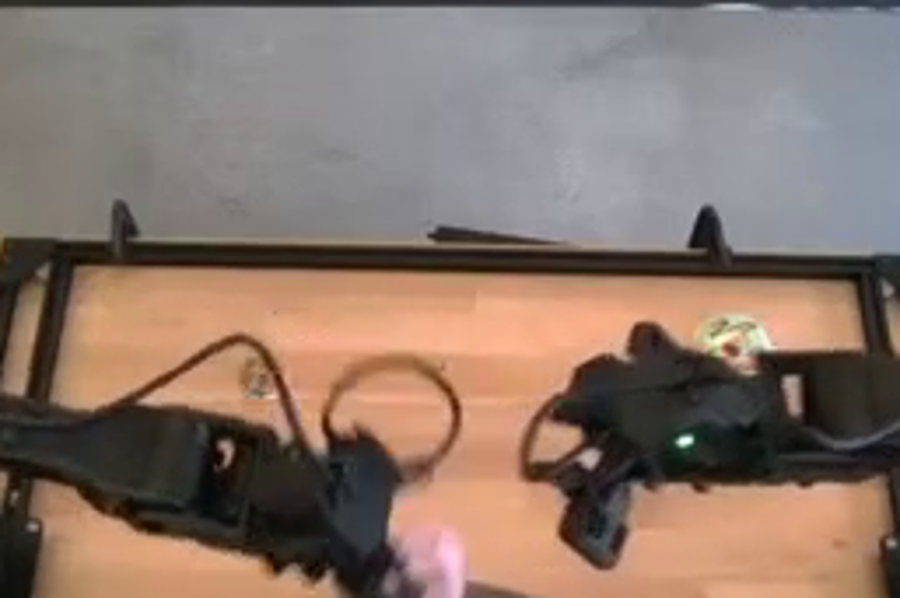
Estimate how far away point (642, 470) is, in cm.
77.6
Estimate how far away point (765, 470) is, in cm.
71.5
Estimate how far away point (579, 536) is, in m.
0.756
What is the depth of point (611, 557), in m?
0.773
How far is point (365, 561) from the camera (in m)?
0.806
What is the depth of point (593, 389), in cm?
73.6
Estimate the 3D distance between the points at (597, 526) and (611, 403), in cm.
8.5
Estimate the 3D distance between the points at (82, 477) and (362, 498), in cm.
16.9
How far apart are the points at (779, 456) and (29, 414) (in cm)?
45.3
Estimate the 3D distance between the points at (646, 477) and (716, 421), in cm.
12.6
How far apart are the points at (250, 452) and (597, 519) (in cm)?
23.7
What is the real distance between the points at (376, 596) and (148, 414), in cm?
20.3
